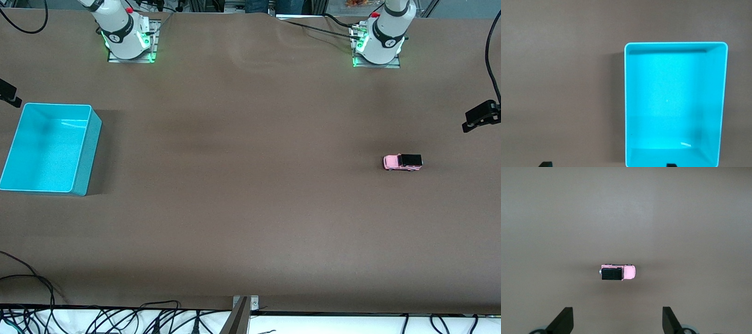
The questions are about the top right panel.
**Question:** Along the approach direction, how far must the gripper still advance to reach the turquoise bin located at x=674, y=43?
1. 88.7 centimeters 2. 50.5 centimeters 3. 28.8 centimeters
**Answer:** 3

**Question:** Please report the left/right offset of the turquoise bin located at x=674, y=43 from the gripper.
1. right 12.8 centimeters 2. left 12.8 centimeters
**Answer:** 1

